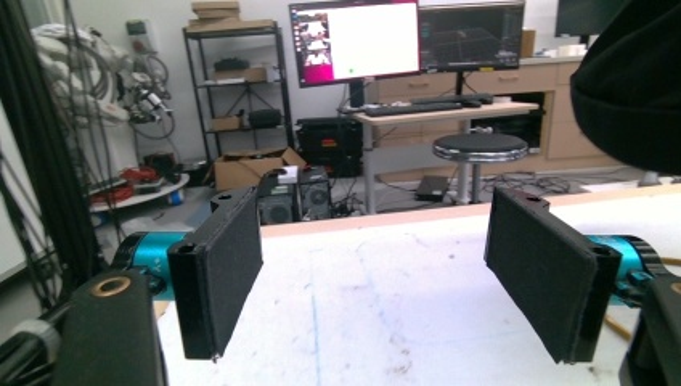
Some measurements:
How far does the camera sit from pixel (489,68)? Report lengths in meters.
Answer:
1.82 metres
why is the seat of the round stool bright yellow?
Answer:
it's not yellow, it's black
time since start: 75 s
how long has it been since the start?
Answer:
it's been 75 s since the start.
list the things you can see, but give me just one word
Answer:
stool
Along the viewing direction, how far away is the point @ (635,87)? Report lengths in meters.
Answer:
0.19 metres
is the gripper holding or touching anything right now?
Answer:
no, the gripper is open with nothing between its fingers.
